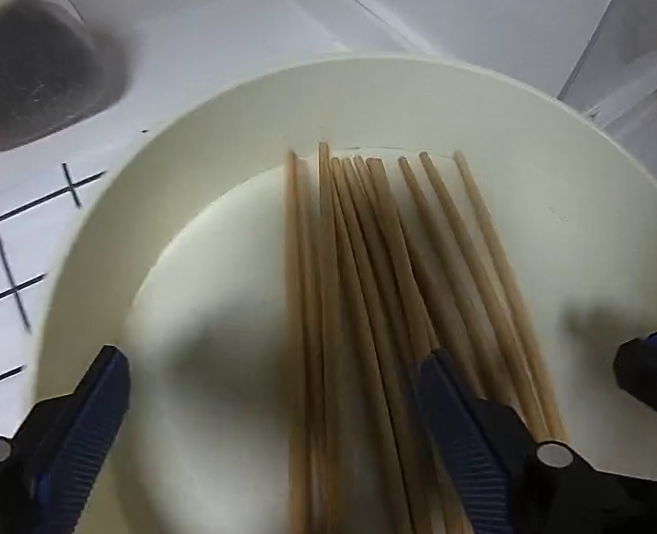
> Give me the depth of the spot at 176,434.
17.6 centimetres
> Which is the more faraway one, the spot at 538,42 or the spot at 250,55?
The spot at 250,55
> Find the real distance, not the image one, between the spot at 250,55 and the spot at 536,513.
32.5 centimetres
> Is the spot at 387,349 or is the spot at 501,151 the farther one from the camera?
The spot at 501,151
> If I'm looking through this camera, how far away is the spot at 14,417?
18.3 centimetres
> camera to the spot at 536,513 distance pls
6.9 centimetres
> Between the spot at 501,151 and the spot at 538,42, what's the distance?
6.3 centimetres
